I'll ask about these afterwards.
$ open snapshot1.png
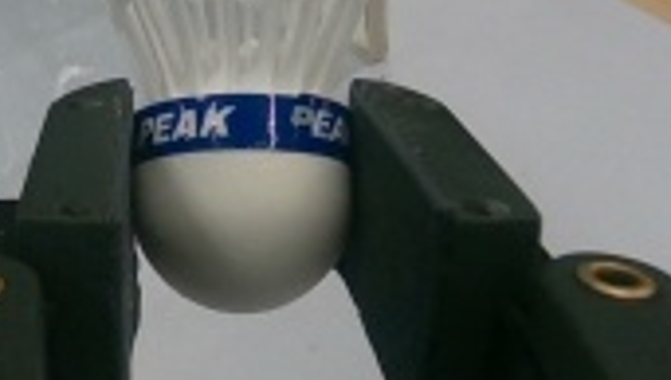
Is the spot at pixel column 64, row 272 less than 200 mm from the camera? Yep
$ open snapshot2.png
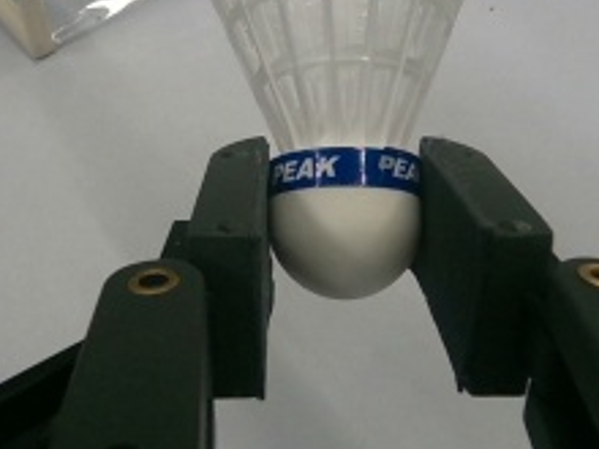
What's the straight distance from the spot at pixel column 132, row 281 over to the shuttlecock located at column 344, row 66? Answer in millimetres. 49 mm
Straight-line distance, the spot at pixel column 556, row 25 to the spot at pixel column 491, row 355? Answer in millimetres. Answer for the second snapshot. 216 mm
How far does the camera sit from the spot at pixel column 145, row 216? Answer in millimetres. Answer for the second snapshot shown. 219 mm
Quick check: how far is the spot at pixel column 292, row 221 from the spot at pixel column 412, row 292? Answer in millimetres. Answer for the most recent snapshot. 106 mm
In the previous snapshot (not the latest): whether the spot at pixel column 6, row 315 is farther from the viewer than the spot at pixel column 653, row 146 Nope
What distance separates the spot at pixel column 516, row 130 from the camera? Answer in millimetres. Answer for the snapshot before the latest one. 375 mm
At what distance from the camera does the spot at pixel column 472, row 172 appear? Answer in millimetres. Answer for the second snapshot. 94 mm
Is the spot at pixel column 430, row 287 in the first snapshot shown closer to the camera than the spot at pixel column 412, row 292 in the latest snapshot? Yep
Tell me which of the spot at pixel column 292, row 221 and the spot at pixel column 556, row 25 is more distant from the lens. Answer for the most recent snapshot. The spot at pixel column 556, row 25
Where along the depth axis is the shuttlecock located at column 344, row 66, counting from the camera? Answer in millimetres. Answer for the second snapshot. 96 mm
